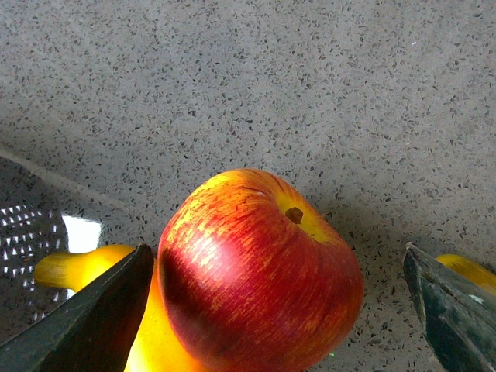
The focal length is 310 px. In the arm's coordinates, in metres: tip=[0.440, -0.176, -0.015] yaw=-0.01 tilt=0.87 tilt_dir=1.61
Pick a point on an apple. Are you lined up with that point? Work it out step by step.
Apple: at (260, 282)
Where the gripper would land if it went straight down: (274, 254)
Offset right in the picture ≈ -0.004 m
Offset up in the picture ≈ -0.010 m
Picture right, in the arm's axes = (cos(yaw), sin(yaw)) = (cos(-0.01), sin(-0.01)) = (1.000, -0.010)
Picture up, in the arm's axes = (-sin(yaw), cos(yaw)) = (0.010, 1.000)
Move = offset right × picture right + offset up × picture up = -0.004 × (1.000, -0.010) + (-0.010) × (0.010, 1.000) = (-0.004, -0.010) m
New position = tip + move = (0.440, -0.176) + (-0.004, -0.010) = (0.436, -0.186) m
Length of the move = √((-0.004)² + (-0.010)²) = 0.011 m
Lined up (within 0.02 m)? 0.011 < 0.02, so yes
